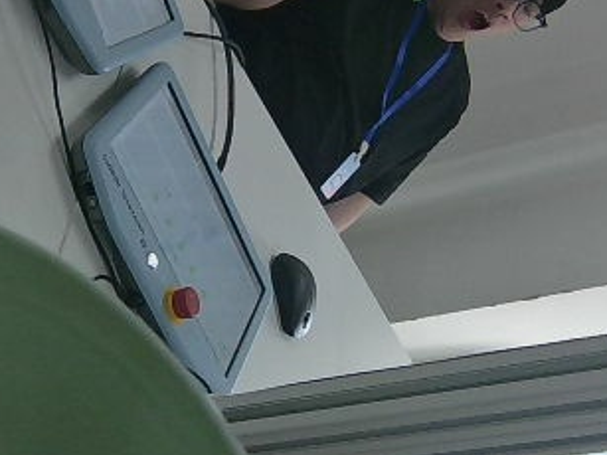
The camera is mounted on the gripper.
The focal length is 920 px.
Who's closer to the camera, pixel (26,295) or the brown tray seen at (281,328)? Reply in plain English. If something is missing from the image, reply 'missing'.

missing

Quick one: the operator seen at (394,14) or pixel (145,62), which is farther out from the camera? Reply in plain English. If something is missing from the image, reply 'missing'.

Comparing how far pixel (145,62) and the operator seen at (394,14) are from the camera, the farther is the operator seen at (394,14).

